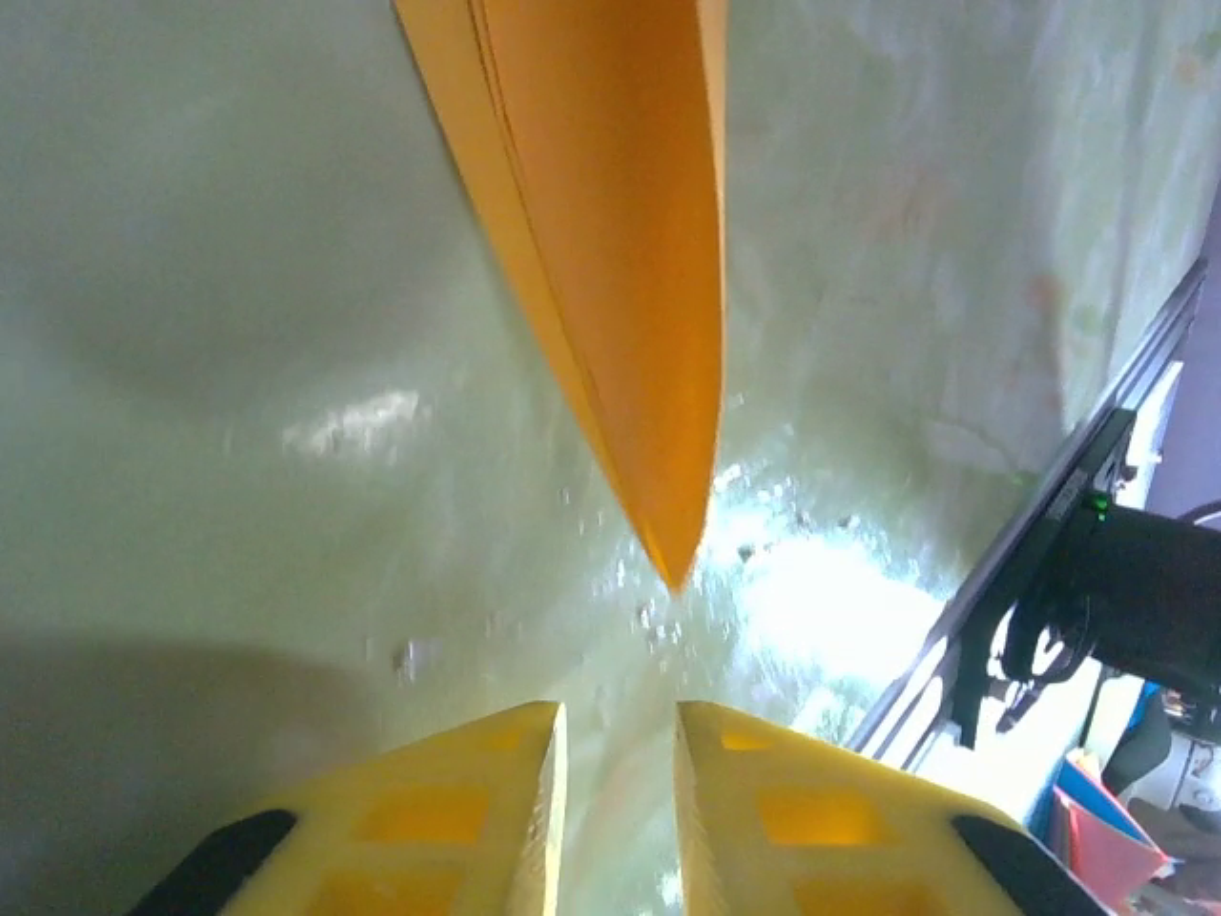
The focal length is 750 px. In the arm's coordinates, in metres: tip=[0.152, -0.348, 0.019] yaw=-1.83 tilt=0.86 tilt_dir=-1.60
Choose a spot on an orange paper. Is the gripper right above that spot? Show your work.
Orange paper: pixel (579, 109)
Spot straight below the gripper: (564, 660)
Gap right in the image ≈ -0.008 m
Gap up in the image ≈ 0.067 m
Image right, in the arm's axes = (cos(yaw), sin(yaw)) = (cos(-1.83), sin(-1.83)) = (-0.256, -0.967)
Image up, in the arm's axes = (-sin(yaw), cos(yaw)) = (0.967, -0.256)
Move = gap right × image right + gap up × image up = -0.008 × (-0.256, -0.967) + 0.067 × (0.967, -0.256) = (0.067, -0.009) m
Goal = tip + move = (0.152, -0.348) + (0.067, -0.009) = (0.219, -0.357) m
Distance to move = √(0.067² + (-0.009)²) = 0.068 m
Lined up (within 0.02 m)? 0.068 ≥ 0.02, so no
